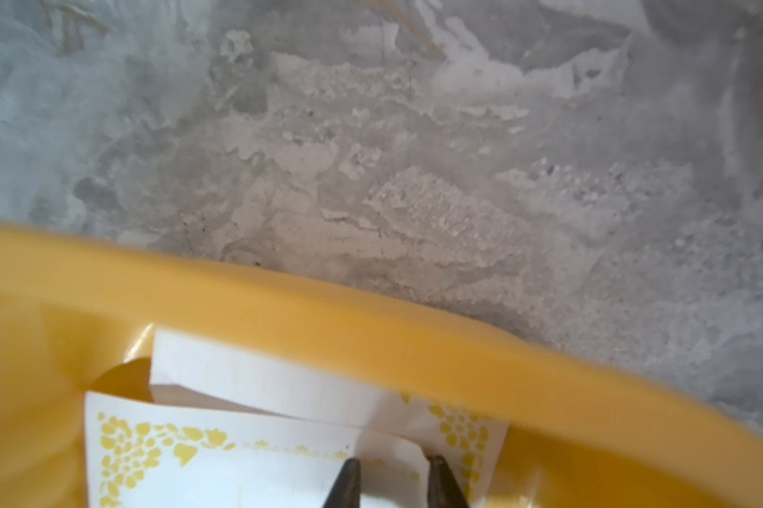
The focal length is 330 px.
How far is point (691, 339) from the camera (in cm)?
8.7
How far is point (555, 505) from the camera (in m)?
0.086
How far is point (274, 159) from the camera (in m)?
0.093
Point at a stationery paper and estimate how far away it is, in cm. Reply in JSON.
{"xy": [250, 380], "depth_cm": 8.8}
